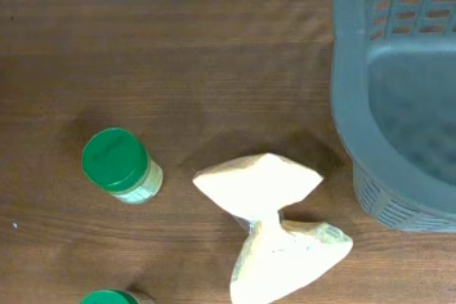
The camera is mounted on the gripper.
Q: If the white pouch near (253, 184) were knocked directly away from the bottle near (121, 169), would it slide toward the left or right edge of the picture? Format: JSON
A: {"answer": "right"}
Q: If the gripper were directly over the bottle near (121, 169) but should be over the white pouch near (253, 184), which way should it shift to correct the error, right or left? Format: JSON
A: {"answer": "right"}
